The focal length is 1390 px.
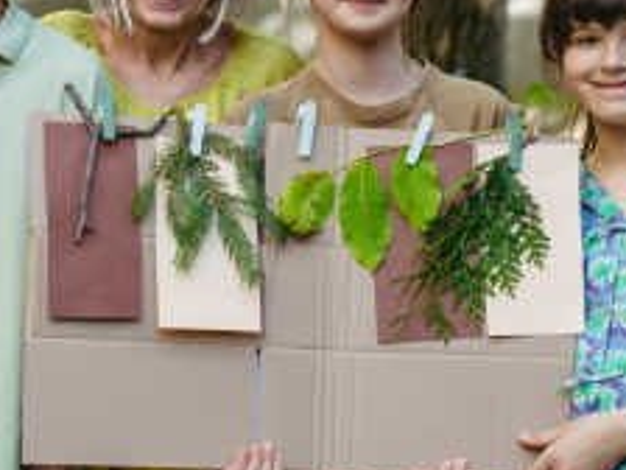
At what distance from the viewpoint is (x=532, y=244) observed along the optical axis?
6.74 feet

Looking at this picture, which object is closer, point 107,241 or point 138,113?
point 107,241

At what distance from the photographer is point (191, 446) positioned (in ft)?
6.74

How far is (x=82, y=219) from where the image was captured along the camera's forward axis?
1.99 metres

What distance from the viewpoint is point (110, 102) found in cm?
203

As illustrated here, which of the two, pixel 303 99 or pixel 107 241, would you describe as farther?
pixel 303 99

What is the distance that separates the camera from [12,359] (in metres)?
2.27

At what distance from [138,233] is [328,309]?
299 millimetres

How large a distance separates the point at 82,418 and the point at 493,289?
2.05 ft

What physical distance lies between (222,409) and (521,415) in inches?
17.1

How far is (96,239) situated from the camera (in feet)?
6.56

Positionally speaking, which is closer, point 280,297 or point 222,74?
point 280,297

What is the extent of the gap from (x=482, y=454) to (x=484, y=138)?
0.46 metres

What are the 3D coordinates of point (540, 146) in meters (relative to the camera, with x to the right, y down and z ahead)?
(0.33, -0.13, 2.09)

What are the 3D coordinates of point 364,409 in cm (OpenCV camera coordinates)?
(7, 25, 208)

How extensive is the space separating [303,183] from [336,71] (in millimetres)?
408

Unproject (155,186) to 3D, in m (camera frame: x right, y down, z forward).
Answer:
(-0.23, -0.07, 2.01)

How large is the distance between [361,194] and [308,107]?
0.49ft

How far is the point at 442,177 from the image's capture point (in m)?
2.07

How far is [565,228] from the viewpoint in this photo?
2079mm

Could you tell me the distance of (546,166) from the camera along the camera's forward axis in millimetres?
2084
